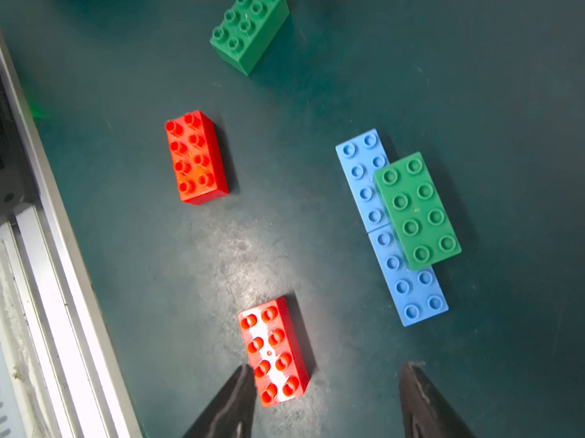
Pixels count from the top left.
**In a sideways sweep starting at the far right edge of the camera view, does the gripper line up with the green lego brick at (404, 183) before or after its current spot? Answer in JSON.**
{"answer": "before"}

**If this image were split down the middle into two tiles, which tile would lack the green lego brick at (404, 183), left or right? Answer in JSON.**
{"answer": "left"}

